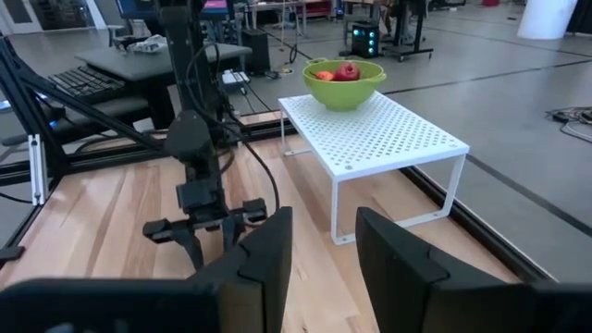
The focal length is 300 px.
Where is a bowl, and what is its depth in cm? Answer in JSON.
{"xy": [342, 95], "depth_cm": 52.9}
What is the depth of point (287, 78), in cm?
397.7
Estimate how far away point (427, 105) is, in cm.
333.3
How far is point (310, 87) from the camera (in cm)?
55.4
